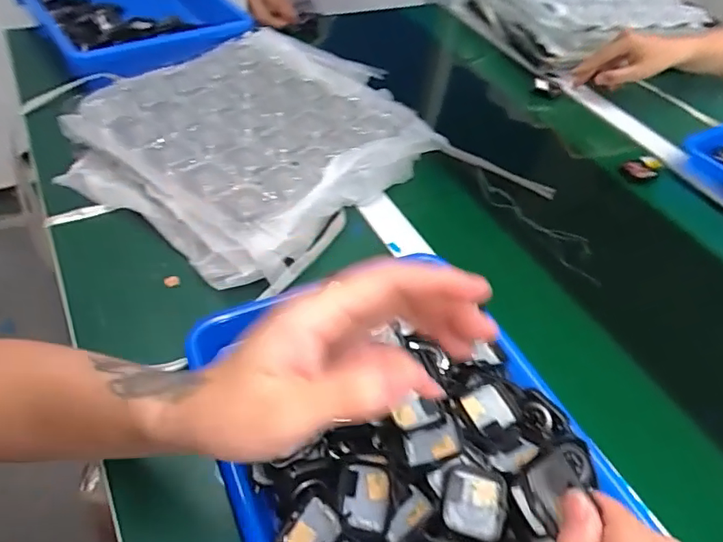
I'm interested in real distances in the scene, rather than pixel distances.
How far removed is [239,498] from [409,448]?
115 mm

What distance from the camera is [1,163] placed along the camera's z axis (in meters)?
1.286

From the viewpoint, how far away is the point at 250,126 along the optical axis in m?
0.592

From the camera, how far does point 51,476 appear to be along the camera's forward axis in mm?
929

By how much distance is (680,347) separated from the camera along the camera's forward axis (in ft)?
2.698

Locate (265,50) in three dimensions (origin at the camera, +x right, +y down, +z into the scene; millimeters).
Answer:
(-128, -296, 707)

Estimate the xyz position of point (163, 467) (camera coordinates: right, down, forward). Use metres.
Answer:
(-0.145, 0.144, 0.386)

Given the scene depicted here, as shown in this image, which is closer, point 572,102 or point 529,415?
point 529,415

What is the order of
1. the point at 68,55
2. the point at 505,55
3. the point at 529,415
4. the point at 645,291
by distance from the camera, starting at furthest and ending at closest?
1. the point at 505,55
2. the point at 645,291
3. the point at 68,55
4. the point at 529,415

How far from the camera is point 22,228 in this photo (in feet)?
4.636

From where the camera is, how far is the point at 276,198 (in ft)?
1.624

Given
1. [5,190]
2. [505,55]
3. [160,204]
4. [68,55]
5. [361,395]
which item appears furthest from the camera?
[5,190]

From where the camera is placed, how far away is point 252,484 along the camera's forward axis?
0.350 m

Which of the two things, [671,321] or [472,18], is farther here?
[472,18]

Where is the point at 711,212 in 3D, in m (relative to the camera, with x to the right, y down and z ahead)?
(0.445, -0.074, 0.669)

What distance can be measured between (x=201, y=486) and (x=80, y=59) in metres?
0.561

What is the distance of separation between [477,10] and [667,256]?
1.838 feet

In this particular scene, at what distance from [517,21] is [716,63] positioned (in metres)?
0.309

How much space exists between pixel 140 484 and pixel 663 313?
29.90 inches

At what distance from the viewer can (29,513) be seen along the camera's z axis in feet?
2.978

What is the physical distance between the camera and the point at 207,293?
1.602 feet

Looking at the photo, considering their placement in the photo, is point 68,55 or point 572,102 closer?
point 68,55

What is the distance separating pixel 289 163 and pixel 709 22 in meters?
0.778
